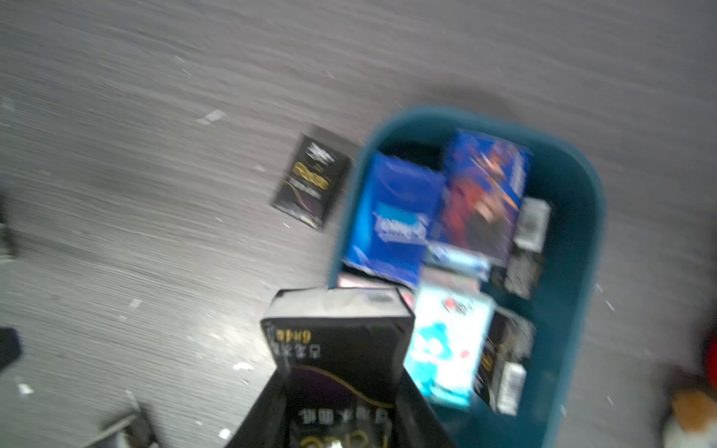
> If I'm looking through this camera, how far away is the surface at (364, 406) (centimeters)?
approximately 7.2 centimeters
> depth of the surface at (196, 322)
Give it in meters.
approximately 0.232 meters
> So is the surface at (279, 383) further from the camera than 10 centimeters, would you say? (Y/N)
N
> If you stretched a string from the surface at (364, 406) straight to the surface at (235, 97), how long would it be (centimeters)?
approximately 24.5 centimeters
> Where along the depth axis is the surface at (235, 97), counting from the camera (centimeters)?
approximately 22.8 centimeters
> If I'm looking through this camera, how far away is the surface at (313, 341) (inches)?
approximately 2.7 inches
